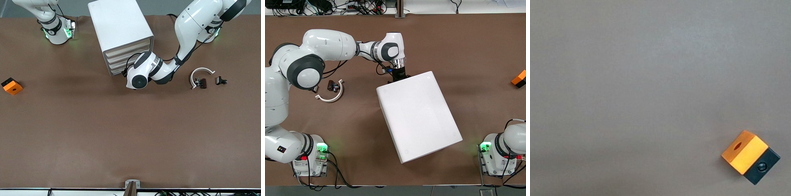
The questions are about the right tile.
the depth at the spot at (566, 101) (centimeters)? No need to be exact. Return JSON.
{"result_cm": 65}

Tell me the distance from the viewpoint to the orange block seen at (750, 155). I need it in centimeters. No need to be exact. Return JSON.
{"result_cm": 59}

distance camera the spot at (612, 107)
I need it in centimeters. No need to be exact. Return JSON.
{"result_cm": 66}

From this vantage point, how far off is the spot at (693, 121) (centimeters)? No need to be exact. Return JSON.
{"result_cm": 66}

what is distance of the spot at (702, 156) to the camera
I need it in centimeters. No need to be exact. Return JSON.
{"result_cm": 66}

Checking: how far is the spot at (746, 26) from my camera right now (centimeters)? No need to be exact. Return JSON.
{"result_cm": 65}

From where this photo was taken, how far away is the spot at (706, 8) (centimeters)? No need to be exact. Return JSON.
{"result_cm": 65}

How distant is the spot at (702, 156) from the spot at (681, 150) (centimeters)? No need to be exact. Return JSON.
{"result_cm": 5}

